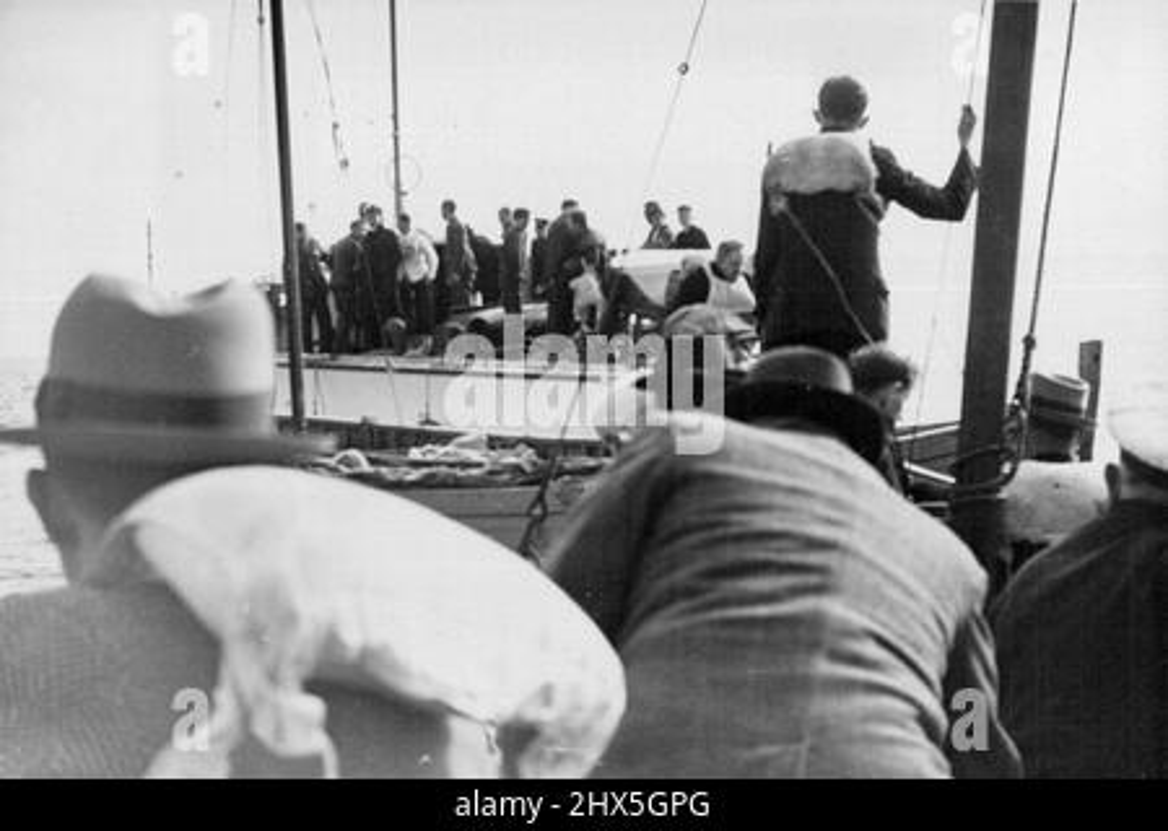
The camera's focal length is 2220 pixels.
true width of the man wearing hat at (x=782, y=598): 0.56 m.
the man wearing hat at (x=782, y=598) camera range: 3.00 m.
